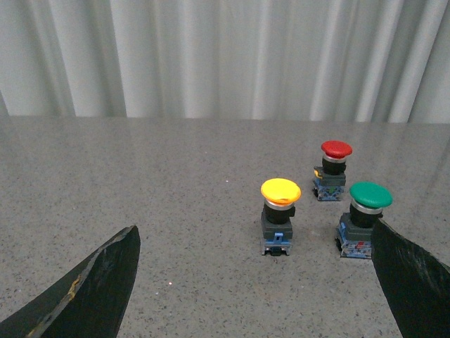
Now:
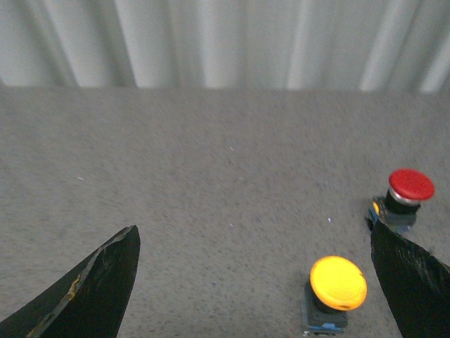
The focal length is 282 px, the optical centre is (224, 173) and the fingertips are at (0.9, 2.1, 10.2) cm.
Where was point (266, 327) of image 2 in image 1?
[231, 253]
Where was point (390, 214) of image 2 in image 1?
[326, 175]
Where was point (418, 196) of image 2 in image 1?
[342, 153]
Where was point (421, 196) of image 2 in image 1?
[344, 153]
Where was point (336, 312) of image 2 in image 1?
[282, 218]
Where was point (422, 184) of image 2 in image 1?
[344, 147]
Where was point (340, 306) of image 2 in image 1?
[281, 199]
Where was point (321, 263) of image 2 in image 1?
[269, 181]
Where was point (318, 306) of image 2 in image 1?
[269, 217]
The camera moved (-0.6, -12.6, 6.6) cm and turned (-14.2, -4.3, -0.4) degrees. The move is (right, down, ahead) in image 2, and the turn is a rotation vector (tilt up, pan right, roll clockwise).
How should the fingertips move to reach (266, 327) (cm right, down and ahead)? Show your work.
Match in image 1: (231, 253)
Lens distortion: small
Without the rotation = (231, 253) rotated by (14.2, 4.3, 0.4) degrees = (251, 181)
Disparity in y = 181 - 327 = -146 px
Pixels from centre = 181 - 173 = 8 px
Depth = (focal length · move down - pixels from centre · move ahead) / disparity = (282 · (-12.6) - 8 · 6.6) / (-146) = (-3553.2 - 52.8) / (-146) = -3606 / (-146) = 24.7 cm
Right of the camera ≈ 3.7 cm
Down from the camera ≈ 13.7 cm
From the fingertips = (right, down, depth) - fingertips = (3.7, 13.7, 24.7) - (0.9, 2.1, 10.2) = (2.8, 11.6, 14.5) cm
Is that point where the fingertips would close? no
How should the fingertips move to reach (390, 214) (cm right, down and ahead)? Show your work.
Match in image 1: (326, 175)
Lens distortion: small
Without the rotation = (326, 175) rotated by (14.2, 4.3, 0.4) degrees = (354, 104)
Disparity in y = 104 - 214 = -110 px
Pixels from centre = 104 - 173 = -69 px
Depth = (focal length · move down - pixels from centre · move ahead) / disparity = (282 · (-12.6) - (-69) · 6.6) / (-110) = (-3553.2 - (-455.4)) / (-110) = -3097.8 / (-110) = 28.2 cm
Right of the camera ≈ 16.8 cm
Down from the camera ≈ 4.2 cm
From the fingertips = (right, down, depth) - fingertips = (16.8, 4.2, 28.2) - (0.9, 2.1, 10.2) = (15.9, 2.1, 18.0) cm
Is that point where the fingertips would close? no
